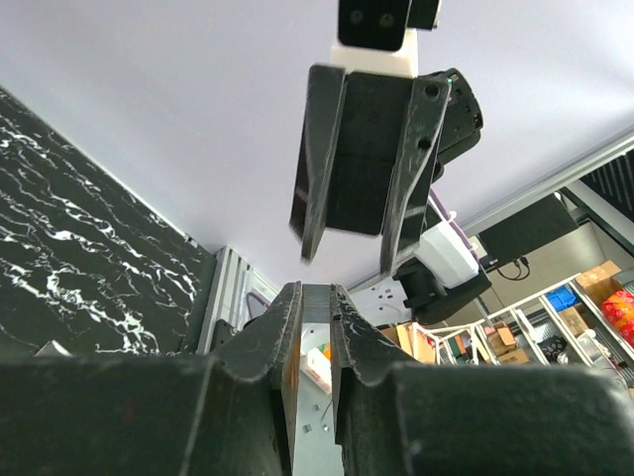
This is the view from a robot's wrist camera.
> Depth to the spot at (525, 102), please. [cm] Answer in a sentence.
The camera is separated from the spot at (525, 102) by 71.8 cm.
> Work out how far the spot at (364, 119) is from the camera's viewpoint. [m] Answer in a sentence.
The spot at (364, 119) lies at roughly 0.245 m from the camera.
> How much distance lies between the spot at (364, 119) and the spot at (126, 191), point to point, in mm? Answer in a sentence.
Going straight from the spot at (364, 119) to the spot at (126, 191) covers 590 mm.
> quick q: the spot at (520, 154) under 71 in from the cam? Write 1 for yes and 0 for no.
1
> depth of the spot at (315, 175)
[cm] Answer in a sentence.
From the lens, the spot at (315, 175) is about 20.6 cm away.
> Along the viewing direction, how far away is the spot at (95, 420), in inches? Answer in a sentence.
Relative to the camera, the spot at (95, 420) sits at a depth of 1.2 in.
